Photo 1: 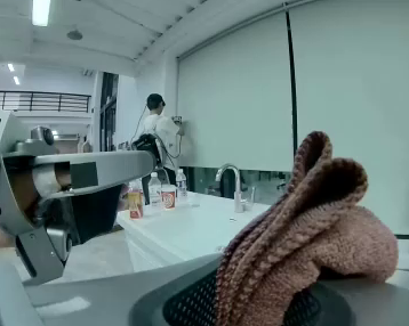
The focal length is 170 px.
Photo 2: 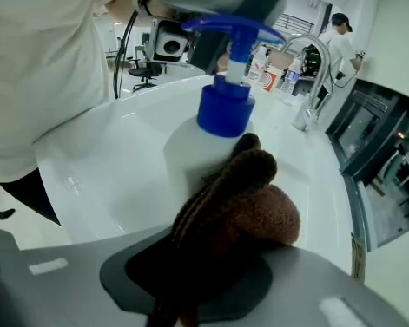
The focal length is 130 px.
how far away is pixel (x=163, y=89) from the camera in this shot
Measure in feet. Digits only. 1.2
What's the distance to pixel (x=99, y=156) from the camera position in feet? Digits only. 0.6
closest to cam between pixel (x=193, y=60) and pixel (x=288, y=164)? pixel (x=193, y=60)
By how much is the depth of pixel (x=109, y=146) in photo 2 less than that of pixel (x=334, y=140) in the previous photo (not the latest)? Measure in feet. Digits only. 2.9
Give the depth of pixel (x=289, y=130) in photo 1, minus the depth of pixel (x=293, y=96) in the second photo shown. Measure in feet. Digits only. 2.3
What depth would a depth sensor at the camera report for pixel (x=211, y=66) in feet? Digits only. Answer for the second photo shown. 0.3
